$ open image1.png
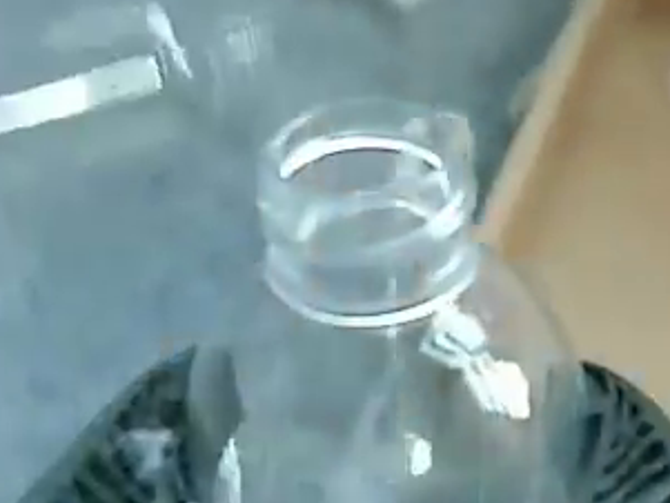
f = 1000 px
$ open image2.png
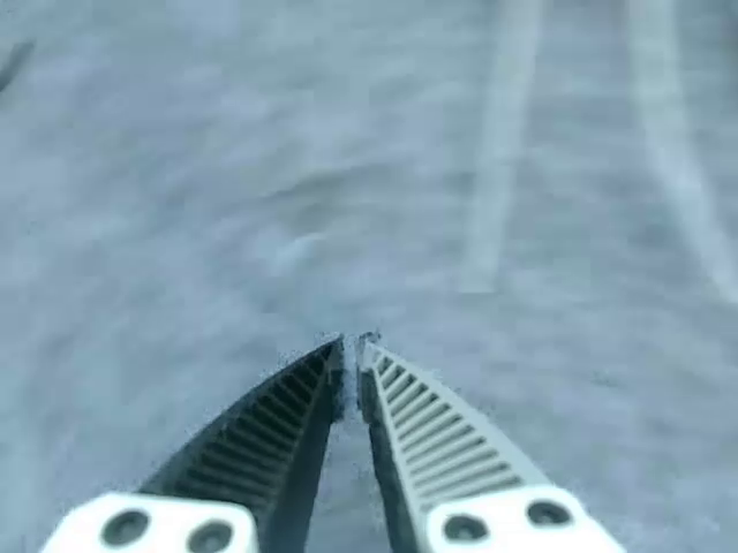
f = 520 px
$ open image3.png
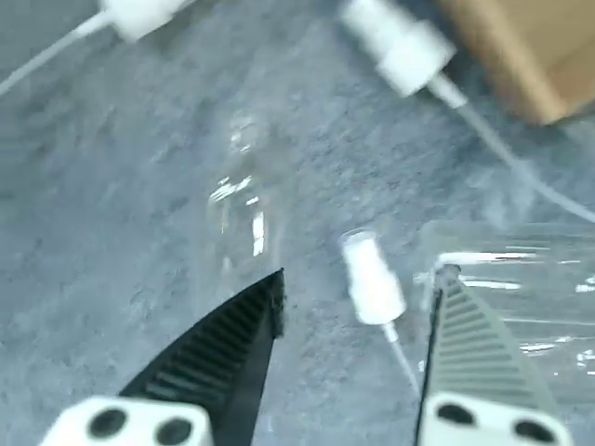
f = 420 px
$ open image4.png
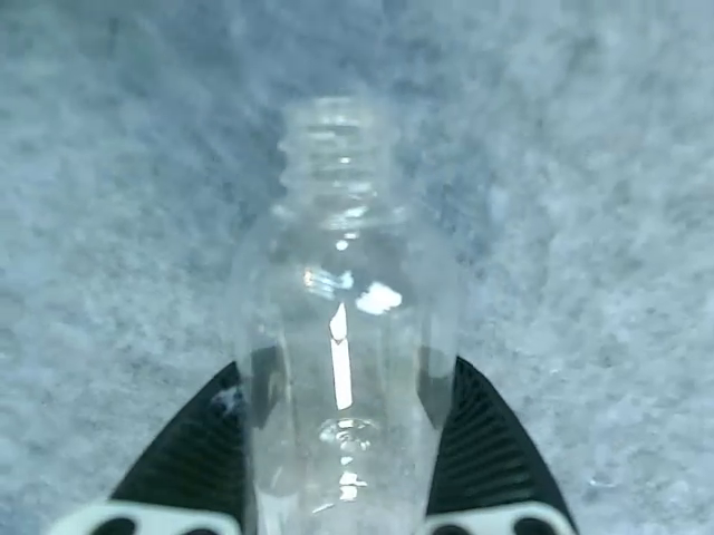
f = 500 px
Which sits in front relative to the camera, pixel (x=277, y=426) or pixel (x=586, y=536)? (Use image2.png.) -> pixel (x=586, y=536)
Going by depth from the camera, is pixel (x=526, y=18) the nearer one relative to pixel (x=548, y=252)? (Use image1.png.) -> no
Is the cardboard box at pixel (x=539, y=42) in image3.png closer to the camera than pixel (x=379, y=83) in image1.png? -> yes
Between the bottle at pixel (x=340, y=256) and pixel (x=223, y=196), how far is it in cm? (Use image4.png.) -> 2.8 cm
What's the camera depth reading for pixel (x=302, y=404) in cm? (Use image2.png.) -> 10.8 cm
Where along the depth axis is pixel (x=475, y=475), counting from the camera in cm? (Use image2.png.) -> 8.7 cm
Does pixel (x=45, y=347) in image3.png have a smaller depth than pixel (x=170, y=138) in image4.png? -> no
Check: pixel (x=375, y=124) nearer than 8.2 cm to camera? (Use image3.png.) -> no
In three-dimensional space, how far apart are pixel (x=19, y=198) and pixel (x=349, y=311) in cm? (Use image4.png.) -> 7.7 cm
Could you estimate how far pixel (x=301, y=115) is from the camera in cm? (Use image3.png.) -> 17.7 cm
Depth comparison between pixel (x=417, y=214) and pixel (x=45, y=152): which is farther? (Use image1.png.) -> pixel (x=45, y=152)
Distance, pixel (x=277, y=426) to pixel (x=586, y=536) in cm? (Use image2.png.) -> 5.6 cm
